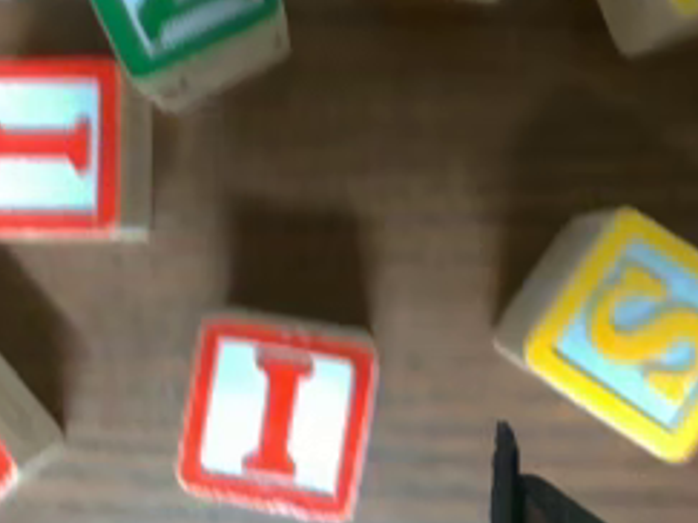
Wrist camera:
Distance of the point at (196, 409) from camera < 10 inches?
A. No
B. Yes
B
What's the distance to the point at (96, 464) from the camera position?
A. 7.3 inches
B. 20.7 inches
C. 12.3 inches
A
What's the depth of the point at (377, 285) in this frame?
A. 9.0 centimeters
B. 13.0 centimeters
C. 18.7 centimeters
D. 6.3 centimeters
C
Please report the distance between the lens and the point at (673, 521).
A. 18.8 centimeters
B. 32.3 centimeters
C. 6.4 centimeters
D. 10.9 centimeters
A
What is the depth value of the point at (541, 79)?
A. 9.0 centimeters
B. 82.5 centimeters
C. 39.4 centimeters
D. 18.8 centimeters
D
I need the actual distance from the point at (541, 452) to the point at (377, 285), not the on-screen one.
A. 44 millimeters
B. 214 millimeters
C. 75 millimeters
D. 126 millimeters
A
